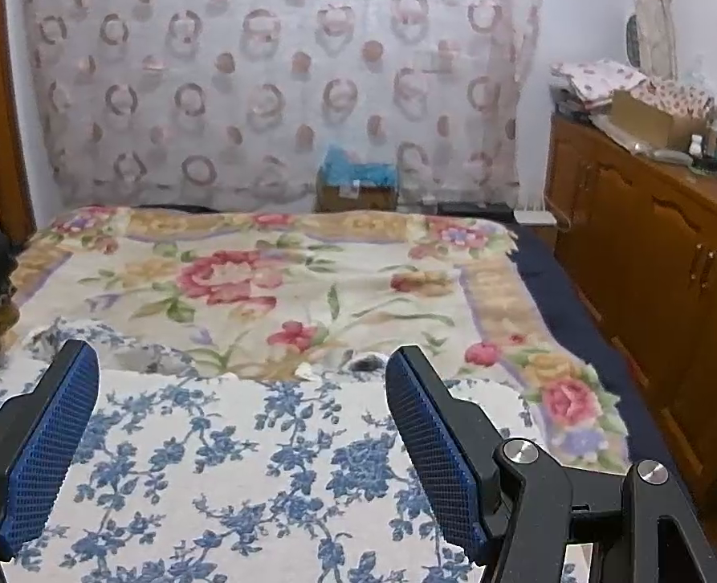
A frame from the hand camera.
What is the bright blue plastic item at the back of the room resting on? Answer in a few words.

A brown box

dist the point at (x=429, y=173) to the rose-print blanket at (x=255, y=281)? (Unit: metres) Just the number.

1.2

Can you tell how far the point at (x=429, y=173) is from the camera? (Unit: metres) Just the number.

2.1

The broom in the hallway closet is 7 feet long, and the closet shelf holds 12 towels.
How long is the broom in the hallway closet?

The broom is 7 feet long.

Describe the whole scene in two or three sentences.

A bedroom is seen past two dark gripper fingers with blue inner pads. A white cloth with blue flowers lies in front of a bed covered with a colourful floral blanket. A patterned curtain hangs at the back, and a wooden cabinet with things piled on top stands along the right side.

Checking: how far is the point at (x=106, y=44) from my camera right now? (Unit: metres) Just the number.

1.7

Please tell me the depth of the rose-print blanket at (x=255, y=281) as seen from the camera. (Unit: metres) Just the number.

1.1

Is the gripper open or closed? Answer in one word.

Open

